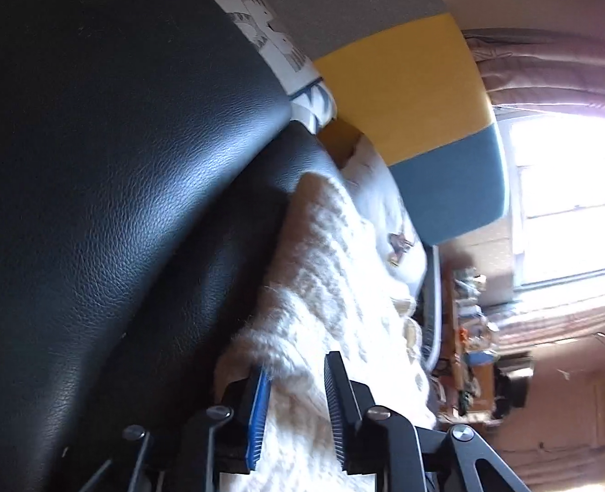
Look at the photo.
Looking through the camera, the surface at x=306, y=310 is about 0.140 meters away.
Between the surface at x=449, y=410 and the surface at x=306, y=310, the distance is 1.900 meters.
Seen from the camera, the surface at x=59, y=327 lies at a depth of 0.067 meters.
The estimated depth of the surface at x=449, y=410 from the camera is 1.422 meters.
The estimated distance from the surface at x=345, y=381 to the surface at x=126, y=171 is 0.127 meters.
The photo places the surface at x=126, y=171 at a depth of 0.105 meters.
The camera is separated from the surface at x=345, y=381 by 0.094 meters.
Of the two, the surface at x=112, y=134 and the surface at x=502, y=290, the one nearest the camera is the surface at x=112, y=134.
